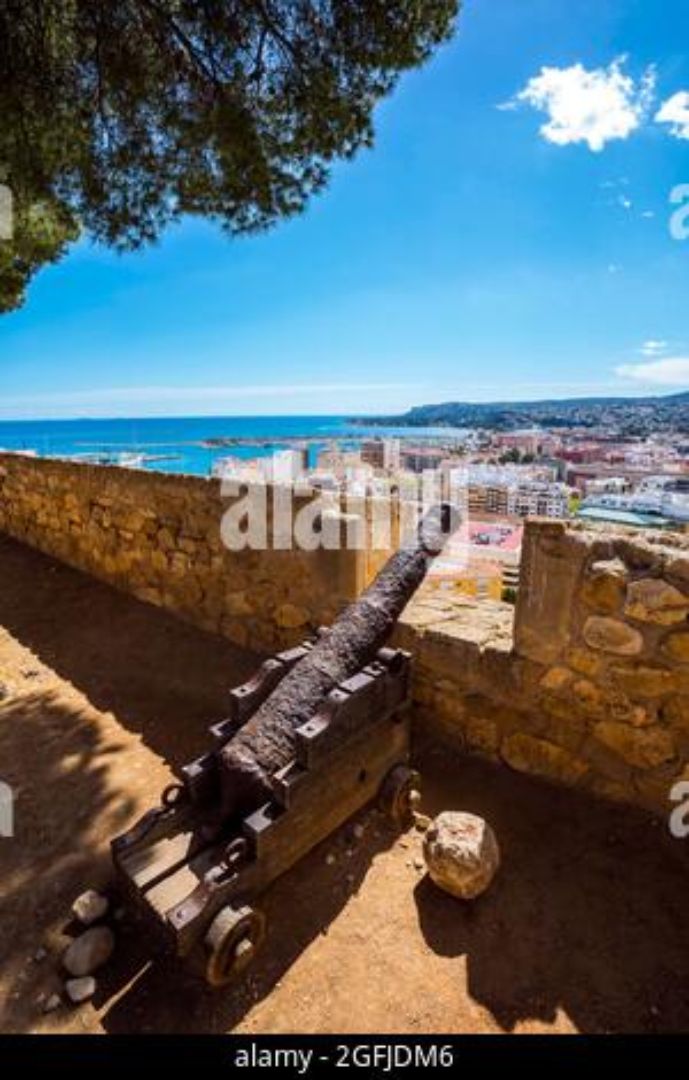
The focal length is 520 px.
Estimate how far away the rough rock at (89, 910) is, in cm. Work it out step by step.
Opposite edges: (70, 907), (108, 907)
True span: about 15.7 cm
Span in pixels = 108 - 70 = 38 px
Depth = focal length * true span / span in pixels = 520 * 15.7 / 38 = 214.8 cm
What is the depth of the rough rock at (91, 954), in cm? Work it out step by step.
Opposite edges: (63, 968), (113, 934)
True span: about 23.4 cm
Span in pixels = sqrt((113 - 63)^2 + (968 - 934)^2) = 60 px
Depth = focal length * true span / span in pixels = 520 * 23.4 / 60 = 202.8 cm
